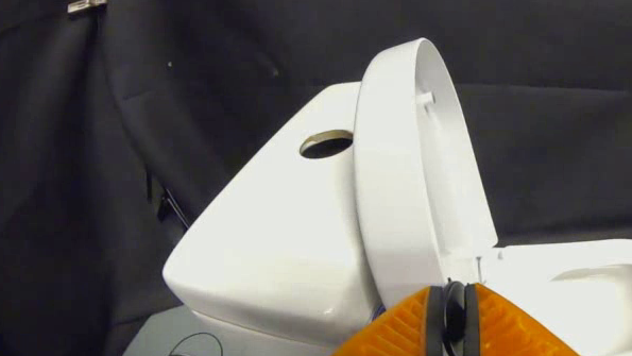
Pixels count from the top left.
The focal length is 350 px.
(1) The tank at x=275, y=234 is less than 30 cm from camera, true?
Solution: Yes.
(2) Could you estimate how far the spot at pixel x=515, y=49 is from the camera? (in centimetres) Digits only.
Solution: 59.6
(3) I want to know how far the bowl at x=615, y=298 is from the spot at pixel x=577, y=206. (in centimetres) Digits only.
Solution: 45.1
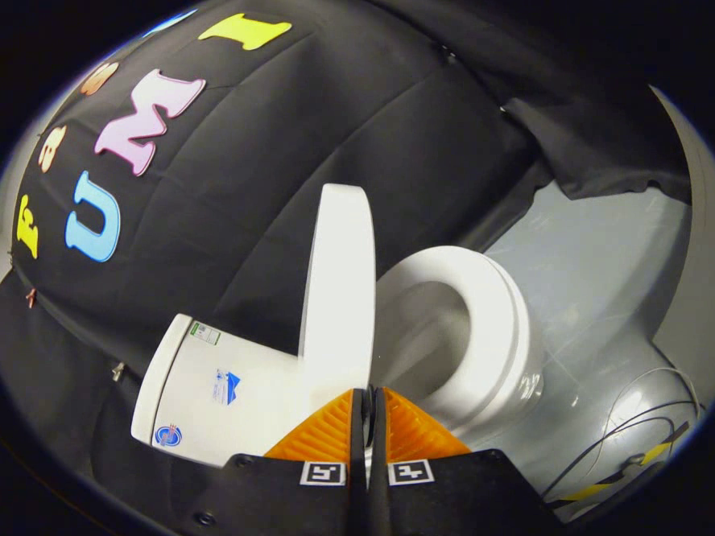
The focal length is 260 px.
(4) The spot at pixel x=318, y=205 is less than 58 cm from camera, true?
Solution: No.
(5) Could you estimate how far the spot at pixel x=279, y=286 is from the camera? (in centimetres) Digits only.
Solution: 84.5
(6) I want to know how far the spot at pixel x=279, y=286 is from the spot at pixel x=154, y=276. (in centimetres) Digits only.
Solution: 47.4
